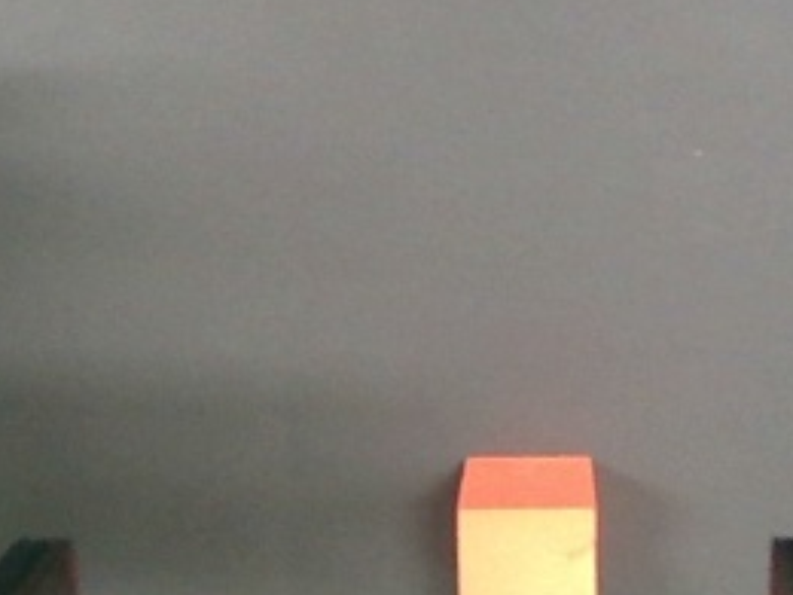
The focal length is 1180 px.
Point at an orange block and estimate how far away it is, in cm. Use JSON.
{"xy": [526, 511], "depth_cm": 52.2}
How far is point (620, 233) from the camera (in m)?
0.562
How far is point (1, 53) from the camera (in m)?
0.566
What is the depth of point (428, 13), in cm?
55.2
